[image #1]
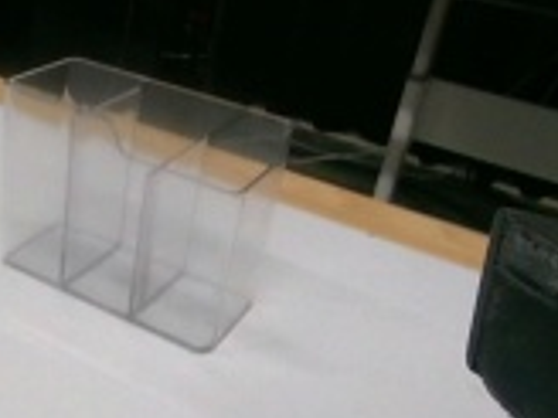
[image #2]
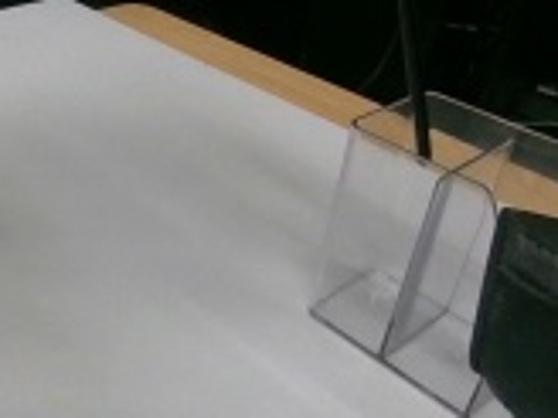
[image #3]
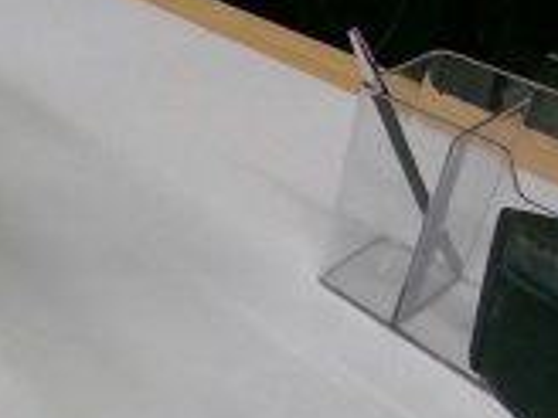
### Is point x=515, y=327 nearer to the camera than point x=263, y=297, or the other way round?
point x=515, y=327

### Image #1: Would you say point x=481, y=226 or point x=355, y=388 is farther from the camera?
point x=481, y=226

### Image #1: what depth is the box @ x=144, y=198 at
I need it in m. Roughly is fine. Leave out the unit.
0.3

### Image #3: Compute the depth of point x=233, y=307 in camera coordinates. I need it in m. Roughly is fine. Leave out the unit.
0.3

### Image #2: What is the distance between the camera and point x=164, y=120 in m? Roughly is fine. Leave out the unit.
0.5

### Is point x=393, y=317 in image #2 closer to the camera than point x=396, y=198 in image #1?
Yes.

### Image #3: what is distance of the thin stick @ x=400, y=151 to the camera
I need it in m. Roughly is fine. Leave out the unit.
0.3

